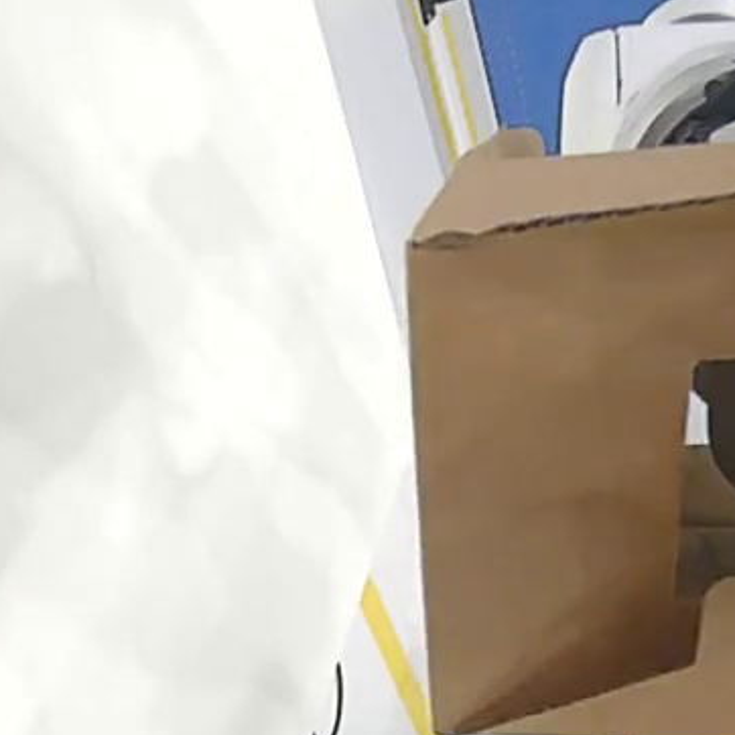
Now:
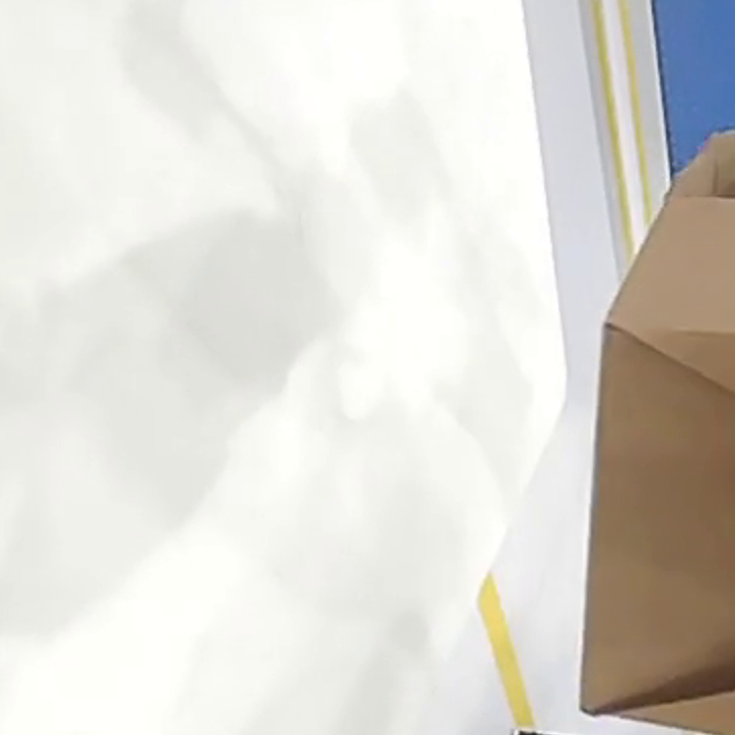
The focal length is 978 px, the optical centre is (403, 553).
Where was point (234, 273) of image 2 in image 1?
[30, 338]
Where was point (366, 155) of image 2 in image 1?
[171, 202]
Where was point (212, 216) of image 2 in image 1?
out of view
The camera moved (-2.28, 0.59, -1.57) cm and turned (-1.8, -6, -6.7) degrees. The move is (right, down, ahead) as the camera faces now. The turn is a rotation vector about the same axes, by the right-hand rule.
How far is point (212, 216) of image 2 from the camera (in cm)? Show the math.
Match in image 1: out of view, so can't triangulate
Depth ≈ 36.4 cm
